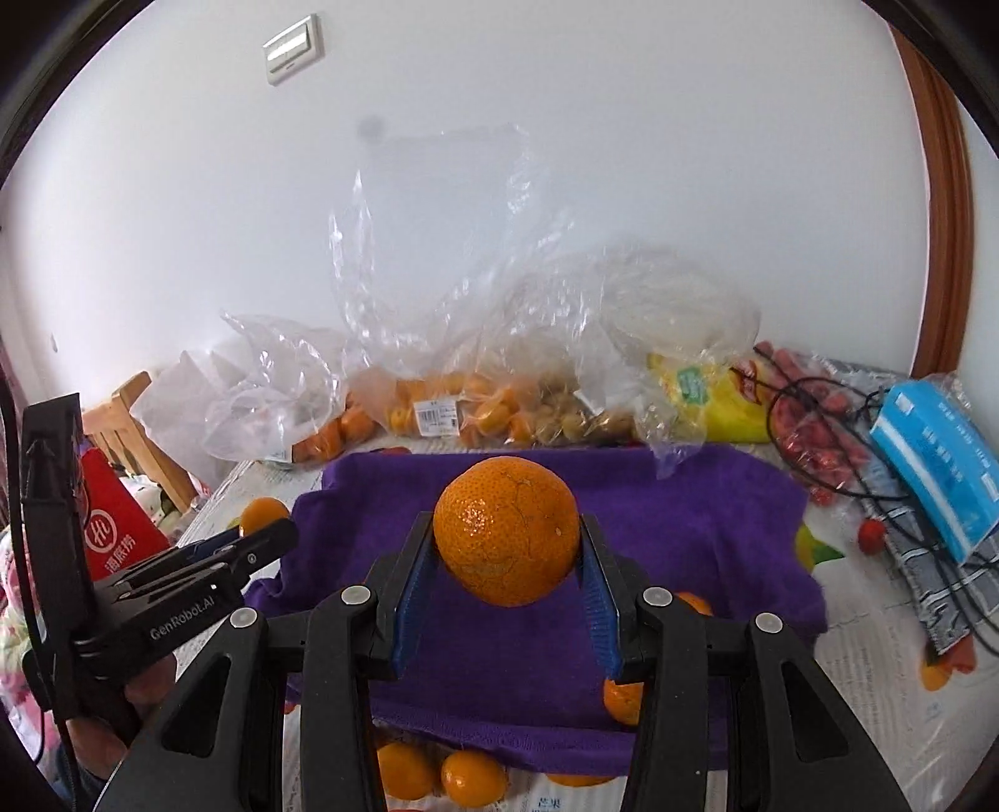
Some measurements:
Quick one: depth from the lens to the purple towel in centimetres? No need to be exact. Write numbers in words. eighteen centimetres
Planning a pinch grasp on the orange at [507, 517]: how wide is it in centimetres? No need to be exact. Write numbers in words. four centimetres
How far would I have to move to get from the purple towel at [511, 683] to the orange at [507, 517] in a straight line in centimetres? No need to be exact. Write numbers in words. fifteen centimetres
